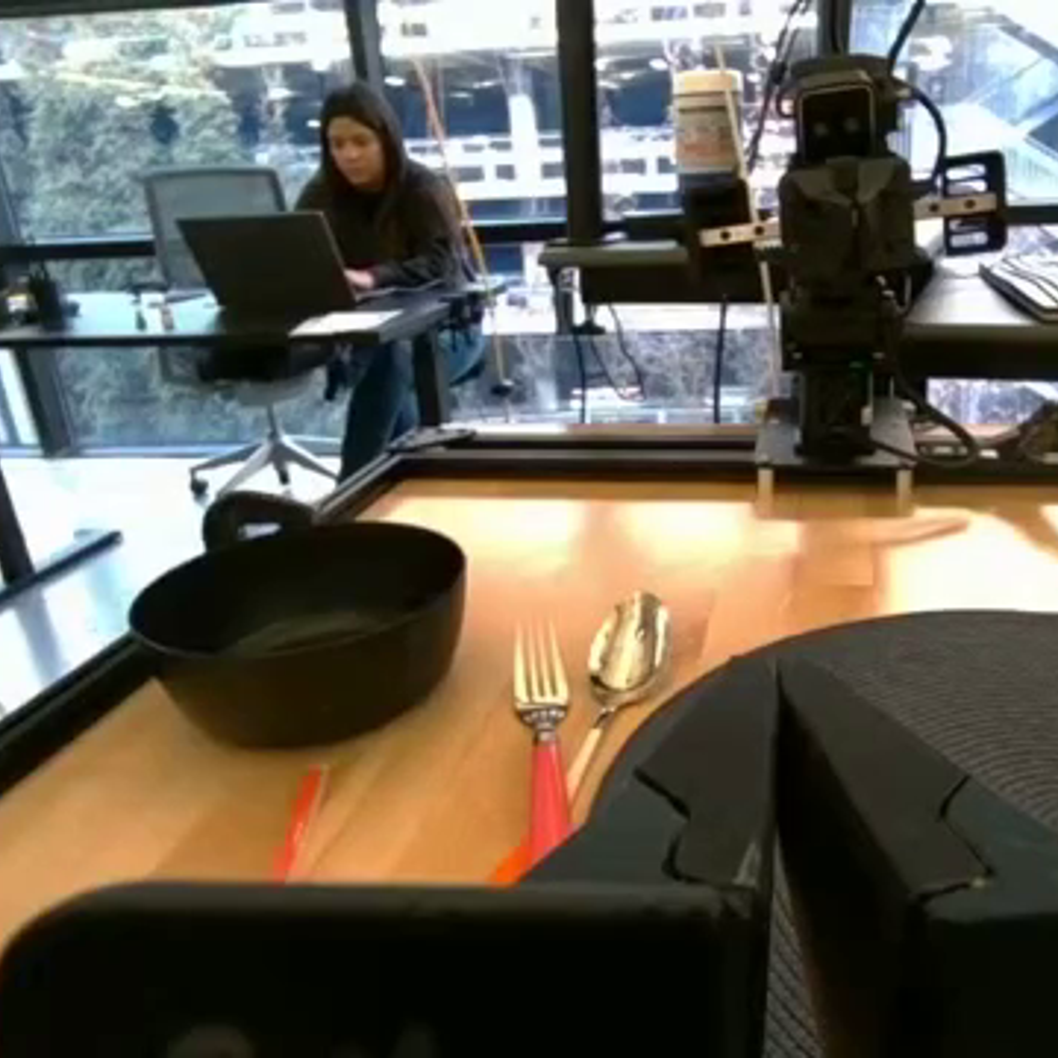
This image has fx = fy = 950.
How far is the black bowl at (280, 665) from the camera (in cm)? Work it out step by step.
True size ~ 13.7 cm
Edge pixels: (163, 673), (462, 598)
Apparent size = sqrt((462 - 163)**2 + (673 - 598)**2) = 308 px
Depth = focal length * true size / apparent size = 950 * 13.7 / 308 = 42.3 cm
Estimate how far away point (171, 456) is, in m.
3.702
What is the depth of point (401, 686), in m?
0.456
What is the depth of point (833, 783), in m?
0.074
